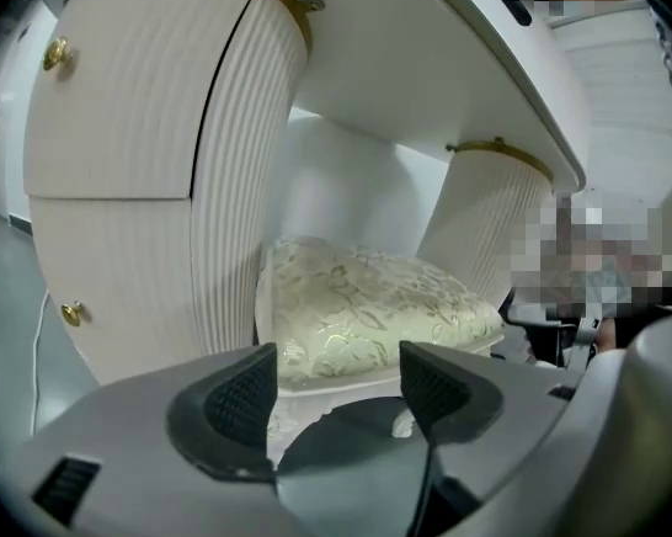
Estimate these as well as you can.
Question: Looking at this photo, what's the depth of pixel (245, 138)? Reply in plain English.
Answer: The camera is separated from pixel (245, 138) by 6.3 in.

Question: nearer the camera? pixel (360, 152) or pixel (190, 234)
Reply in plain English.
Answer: In the depth comparison of pixel (360, 152) and pixel (190, 234), the closer one is pixel (190, 234).

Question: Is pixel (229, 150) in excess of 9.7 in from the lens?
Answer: No.

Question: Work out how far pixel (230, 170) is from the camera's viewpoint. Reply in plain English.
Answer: The camera sees pixel (230, 170) at a depth of 6.5 in.

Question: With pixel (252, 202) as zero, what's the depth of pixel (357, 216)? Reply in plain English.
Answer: The offset in depth of pixel (357, 216) relative to pixel (252, 202) is 17.2 in.

